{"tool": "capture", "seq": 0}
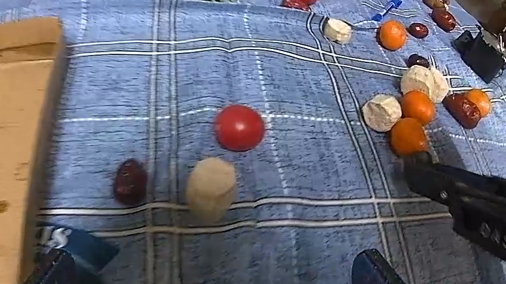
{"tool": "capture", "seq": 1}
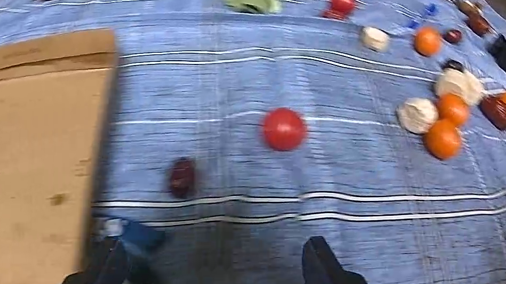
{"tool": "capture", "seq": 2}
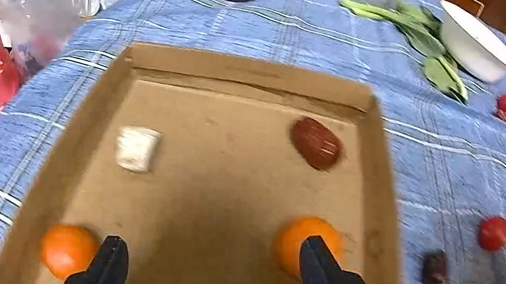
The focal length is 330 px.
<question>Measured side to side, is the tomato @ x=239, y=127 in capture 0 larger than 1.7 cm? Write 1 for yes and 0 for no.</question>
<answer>1</answer>
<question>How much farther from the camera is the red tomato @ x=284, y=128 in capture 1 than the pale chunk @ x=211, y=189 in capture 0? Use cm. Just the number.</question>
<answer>4.8</answer>
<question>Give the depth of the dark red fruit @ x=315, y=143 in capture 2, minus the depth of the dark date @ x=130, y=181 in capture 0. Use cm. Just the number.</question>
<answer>3.4</answer>
